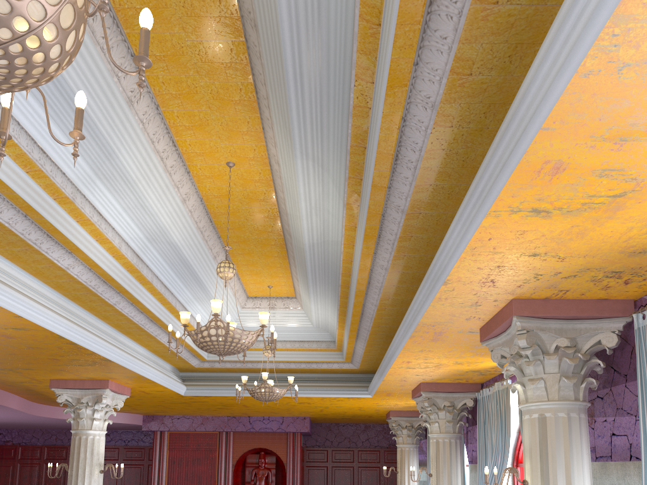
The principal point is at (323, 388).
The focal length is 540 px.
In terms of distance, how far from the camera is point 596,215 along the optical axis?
10.3 ft

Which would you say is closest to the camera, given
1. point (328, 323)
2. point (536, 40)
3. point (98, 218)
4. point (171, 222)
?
point (536, 40)

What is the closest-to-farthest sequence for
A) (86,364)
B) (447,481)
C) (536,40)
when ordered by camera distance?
(536,40) < (86,364) < (447,481)

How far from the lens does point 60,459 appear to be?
18287mm

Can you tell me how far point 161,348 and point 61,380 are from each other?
1.83 meters

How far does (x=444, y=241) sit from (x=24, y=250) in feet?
13.0

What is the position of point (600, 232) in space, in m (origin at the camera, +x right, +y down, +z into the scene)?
(1.73, -0.97, 3.39)

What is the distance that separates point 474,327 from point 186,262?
12.7 ft

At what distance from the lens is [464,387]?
9.41 m

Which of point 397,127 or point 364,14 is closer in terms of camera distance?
point 364,14

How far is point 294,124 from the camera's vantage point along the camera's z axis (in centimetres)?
428

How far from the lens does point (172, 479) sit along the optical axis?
16.3 meters

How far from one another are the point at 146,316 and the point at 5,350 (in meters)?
1.85

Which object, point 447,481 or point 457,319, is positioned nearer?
point 457,319

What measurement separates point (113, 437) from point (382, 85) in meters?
17.4

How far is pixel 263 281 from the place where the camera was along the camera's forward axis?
370 inches

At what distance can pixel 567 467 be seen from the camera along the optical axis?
4747 mm

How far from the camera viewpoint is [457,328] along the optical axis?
576cm

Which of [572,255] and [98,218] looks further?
[98,218]

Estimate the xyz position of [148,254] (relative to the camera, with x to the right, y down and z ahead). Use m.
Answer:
(-2.16, -1.65, 6.69)

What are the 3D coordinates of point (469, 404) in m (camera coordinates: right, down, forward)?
(2.55, 0.29, 9.49)

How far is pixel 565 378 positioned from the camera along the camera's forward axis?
474cm

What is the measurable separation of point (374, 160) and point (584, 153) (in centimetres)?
159
